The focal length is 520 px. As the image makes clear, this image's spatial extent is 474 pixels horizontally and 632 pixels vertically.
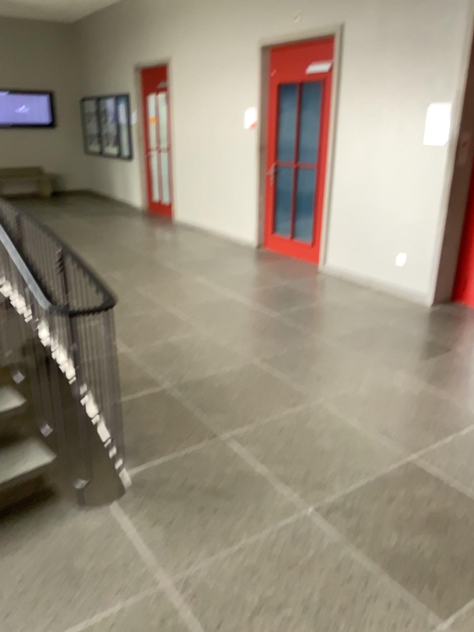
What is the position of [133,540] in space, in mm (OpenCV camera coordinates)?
(-412, 928, 2096)

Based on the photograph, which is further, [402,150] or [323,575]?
[402,150]

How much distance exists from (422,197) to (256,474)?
319 cm

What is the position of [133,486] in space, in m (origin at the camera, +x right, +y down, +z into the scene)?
(-0.48, 0.83, 2.44)

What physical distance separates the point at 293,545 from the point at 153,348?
2.11 m

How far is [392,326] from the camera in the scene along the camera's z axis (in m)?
4.35

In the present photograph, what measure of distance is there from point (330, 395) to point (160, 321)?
1726 millimetres

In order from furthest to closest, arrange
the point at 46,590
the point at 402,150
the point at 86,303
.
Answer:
1. the point at 402,150
2. the point at 86,303
3. the point at 46,590

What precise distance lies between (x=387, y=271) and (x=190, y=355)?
225cm

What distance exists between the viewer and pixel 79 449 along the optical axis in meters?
2.35

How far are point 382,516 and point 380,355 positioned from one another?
1713 mm

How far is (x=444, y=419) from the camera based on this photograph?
9.61 feet

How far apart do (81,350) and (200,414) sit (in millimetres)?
764

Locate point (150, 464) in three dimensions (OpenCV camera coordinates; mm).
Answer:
(-422, 766, 2584)

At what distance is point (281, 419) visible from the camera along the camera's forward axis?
2994 mm

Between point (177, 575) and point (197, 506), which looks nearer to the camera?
point (177, 575)

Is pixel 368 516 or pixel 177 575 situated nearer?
pixel 177 575

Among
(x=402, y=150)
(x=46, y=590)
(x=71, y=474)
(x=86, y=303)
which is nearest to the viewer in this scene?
(x=46, y=590)

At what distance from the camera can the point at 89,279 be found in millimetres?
2738

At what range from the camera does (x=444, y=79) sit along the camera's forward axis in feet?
14.1

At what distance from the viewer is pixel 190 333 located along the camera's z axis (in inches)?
165

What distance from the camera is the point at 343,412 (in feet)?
10.2

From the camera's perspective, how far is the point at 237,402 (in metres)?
3.17
